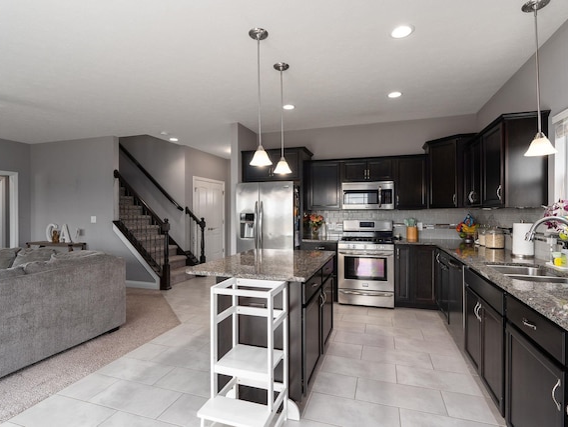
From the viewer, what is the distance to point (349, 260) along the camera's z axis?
13.7ft

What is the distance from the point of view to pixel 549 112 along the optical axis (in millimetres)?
2436

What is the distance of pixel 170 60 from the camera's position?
108 inches

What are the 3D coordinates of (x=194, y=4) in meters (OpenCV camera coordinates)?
(-0.60, -1.40, 1.99)

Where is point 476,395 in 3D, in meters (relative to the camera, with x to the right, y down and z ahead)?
(1.42, 1.34, 2.15)

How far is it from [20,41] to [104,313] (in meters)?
2.61

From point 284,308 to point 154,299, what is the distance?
3.41 meters

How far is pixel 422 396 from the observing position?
216 cm

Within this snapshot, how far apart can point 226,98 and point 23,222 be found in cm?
521

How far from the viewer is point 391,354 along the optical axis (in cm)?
280

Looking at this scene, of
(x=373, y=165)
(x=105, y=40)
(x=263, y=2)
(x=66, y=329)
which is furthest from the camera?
(x=373, y=165)

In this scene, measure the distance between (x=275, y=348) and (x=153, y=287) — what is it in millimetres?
3935

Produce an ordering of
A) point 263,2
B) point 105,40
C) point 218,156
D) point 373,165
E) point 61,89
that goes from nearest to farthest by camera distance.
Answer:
1. point 263,2
2. point 105,40
3. point 61,89
4. point 373,165
5. point 218,156

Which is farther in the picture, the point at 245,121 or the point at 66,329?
the point at 245,121

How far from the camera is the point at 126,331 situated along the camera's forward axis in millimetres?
3408

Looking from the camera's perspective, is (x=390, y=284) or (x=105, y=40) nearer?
(x=105, y=40)

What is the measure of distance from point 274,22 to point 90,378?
3.15 m

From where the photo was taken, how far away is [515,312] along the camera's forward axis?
5.19ft

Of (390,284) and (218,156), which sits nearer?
(390,284)

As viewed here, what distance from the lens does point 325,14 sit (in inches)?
82.6

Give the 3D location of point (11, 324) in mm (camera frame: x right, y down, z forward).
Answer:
(-2226, 907, 2452)

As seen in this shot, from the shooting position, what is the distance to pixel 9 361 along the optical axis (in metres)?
2.44

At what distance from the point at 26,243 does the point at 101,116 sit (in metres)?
3.34
